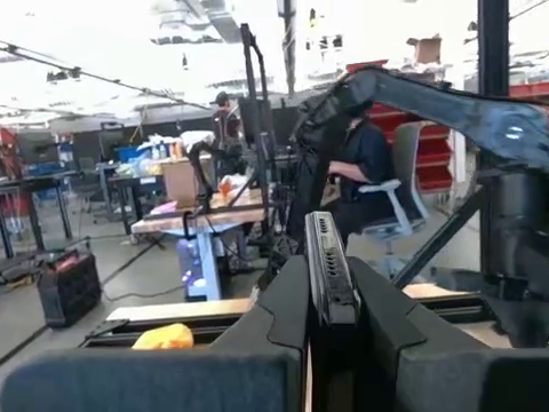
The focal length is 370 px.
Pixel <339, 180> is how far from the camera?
2.24 m
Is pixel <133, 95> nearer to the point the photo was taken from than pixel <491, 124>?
No
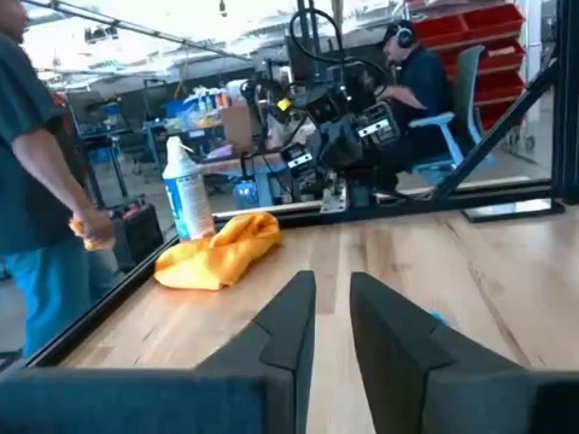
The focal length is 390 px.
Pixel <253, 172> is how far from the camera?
2.31 m
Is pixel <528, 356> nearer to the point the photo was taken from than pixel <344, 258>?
Yes
